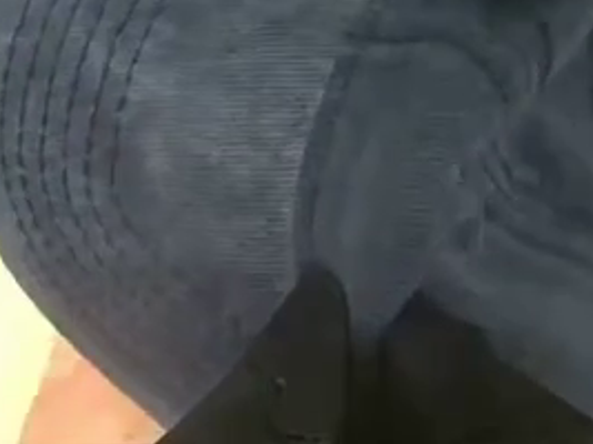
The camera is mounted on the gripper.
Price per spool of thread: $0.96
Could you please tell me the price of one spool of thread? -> $0.96
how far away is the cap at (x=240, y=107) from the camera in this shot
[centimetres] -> 11.4 centimeters
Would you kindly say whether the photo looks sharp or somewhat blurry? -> Somewhat blurry
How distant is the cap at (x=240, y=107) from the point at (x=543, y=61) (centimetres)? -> 4.6 centimeters
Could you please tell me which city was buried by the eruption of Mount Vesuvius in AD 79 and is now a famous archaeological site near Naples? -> The Roman city of Pompeii was buried by that eruption.
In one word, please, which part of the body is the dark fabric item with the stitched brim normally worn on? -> Head
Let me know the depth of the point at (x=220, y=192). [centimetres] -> 11.6 centimeters
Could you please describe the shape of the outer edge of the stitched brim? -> Curved, like an arc
